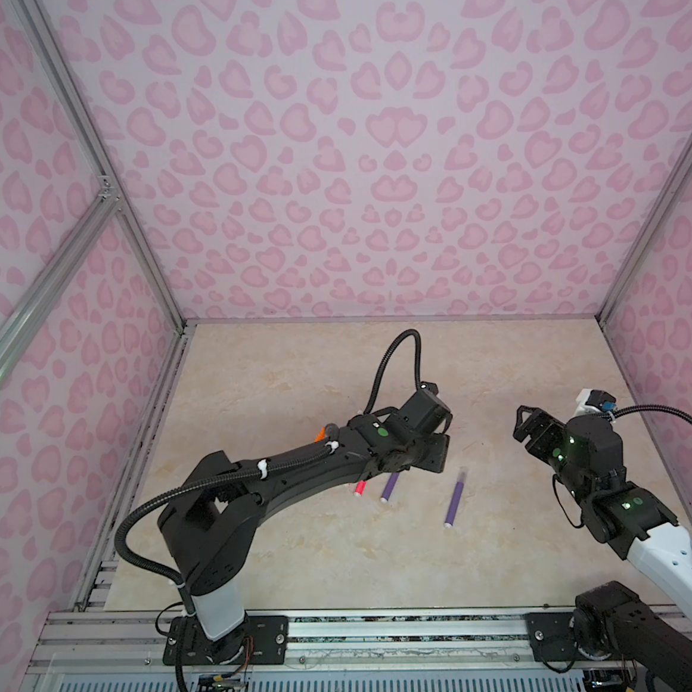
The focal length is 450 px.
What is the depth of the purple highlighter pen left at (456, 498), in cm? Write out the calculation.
Opposite edges: (447, 528), (466, 468)
Actual size: about 13.1 cm
Size in pixels = sqrt((466 - 447)^2 + (528 - 468)^2) = 63 px
Depth = focal length * actual size / size in pixels = 450 * 13.1 / 63 = 93.6 cm
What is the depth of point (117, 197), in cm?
94.3
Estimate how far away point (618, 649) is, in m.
0.627
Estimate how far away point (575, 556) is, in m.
0.844
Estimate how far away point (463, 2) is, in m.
0.744
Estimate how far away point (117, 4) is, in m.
0.729
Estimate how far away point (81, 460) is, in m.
0.880
